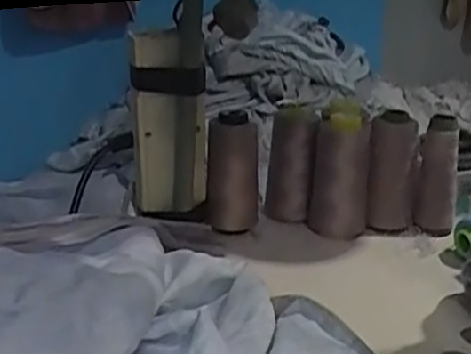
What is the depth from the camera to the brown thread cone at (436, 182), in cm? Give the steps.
Opposite edges: (445, 114), (431, 235)
Real size across the view ≈ 11.7 cm
Size in the image = √((445 - 431)² + (235 - 114)²) = 122 px
Focal length ≈ 670 px
Depth = focal length × real size / size in the image = 670 × 11.7 / 122 = 64.3 cm
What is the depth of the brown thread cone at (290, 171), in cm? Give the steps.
Opposite edges: (297, 106), (284, 222)
Real size across the view ≈ 11.7 cm
Size in the image = √((297 - 284)² + (222 - 106)²) = 117 px
Depth = focal length × real size / size in the image = 670 × 11.7 / 117 = 67.0 cm
